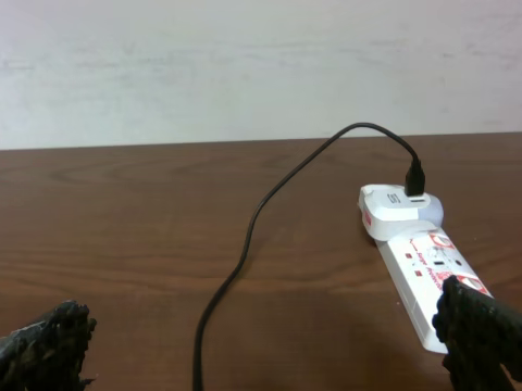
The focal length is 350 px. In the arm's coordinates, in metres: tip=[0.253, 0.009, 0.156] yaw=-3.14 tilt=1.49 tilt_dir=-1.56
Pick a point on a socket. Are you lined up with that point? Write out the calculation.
Socket: at (415, 270)
Where the gripper would land if it went straight down: below the image
Error right in the image ≈ 0.137 m
Error up in the image ≈ 0.167 m
Image right, in the arm's axes = (cos(yaw), sin(yaw)) = (cos(-3.14), sin(-3.14)) = (-1.000, -0.002)
Image up, in the arm's axes = (-sin(yaw), cos(yaw)) = (0.002, -1.000)
Move = error right × image right + error up × image up = 0.137 × (-1.000, -0.002) + 0.167 × (0.002, -1.000) = (-0.137, -0.167) m
Goal = tip + move = (0.253, 0.009) + (-0.137, -0.167) = (0.116, -0.158) m
Length of the move = √((-0.137)² + (-0.167)²) = 0.216 m
Lined up (within 0.02 m)? 0.216 ≥ 0.02, so no
